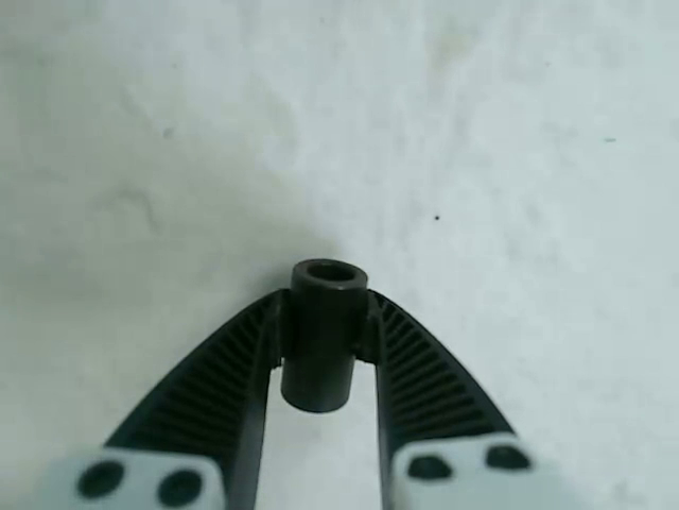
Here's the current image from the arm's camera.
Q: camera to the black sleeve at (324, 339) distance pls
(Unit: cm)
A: Around 11.9 cm.
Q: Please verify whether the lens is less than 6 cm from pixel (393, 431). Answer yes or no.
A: No
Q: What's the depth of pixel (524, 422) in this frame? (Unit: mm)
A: Depth: 148 mm.
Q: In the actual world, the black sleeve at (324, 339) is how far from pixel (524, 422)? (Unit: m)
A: Looks like 0.073 m.
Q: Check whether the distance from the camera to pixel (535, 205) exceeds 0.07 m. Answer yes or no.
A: Yes
